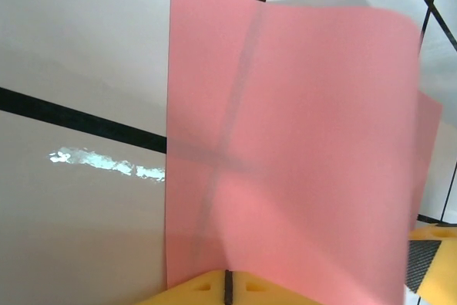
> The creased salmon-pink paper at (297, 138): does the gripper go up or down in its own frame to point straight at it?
up
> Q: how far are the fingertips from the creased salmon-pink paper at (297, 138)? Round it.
5 cm
